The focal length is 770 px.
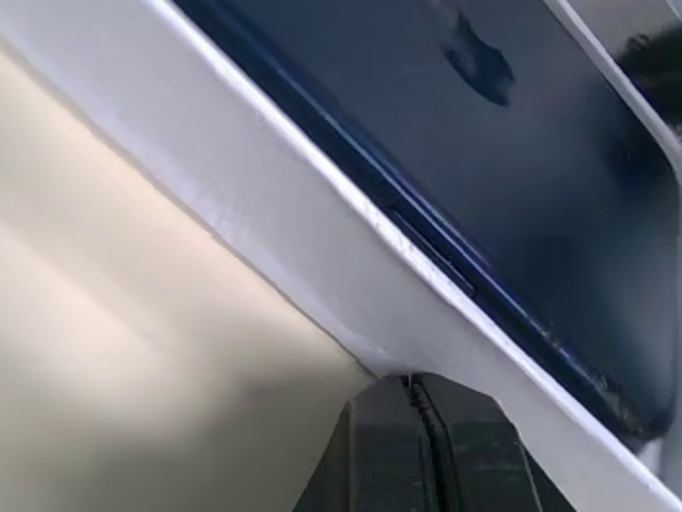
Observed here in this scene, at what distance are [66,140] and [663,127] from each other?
131mm

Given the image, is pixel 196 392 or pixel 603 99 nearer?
pixel 196 392

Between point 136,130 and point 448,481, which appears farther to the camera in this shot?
point 136,130

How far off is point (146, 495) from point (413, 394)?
0.03 m

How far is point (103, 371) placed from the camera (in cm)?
8.2

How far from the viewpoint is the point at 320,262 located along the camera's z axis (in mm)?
93

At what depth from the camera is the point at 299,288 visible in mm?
98

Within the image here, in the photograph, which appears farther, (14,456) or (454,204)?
(454,204)

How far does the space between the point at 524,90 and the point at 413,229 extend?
0.05 m

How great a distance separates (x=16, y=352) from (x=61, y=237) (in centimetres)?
1.5

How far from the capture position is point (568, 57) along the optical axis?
0.16 meters

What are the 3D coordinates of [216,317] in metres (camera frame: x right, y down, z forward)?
(-0.015, 0.008, 0.094)

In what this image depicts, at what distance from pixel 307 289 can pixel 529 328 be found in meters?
0.03

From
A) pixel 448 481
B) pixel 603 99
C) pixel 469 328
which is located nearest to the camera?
pixel 448 481

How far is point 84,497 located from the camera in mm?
75

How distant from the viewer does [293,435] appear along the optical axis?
0.09 m

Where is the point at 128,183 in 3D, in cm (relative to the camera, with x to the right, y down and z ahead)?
(-2.5, -0.9, 9.3)

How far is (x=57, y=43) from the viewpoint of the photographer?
87 millimetres

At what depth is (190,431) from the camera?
0.09m

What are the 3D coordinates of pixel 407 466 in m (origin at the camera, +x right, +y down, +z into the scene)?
(0.006, 0.019, 0.069)

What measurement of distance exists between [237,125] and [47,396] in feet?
0.12

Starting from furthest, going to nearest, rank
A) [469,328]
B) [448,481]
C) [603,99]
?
[603,99] → [469,328] → [448,481]

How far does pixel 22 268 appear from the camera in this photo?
0.267ft
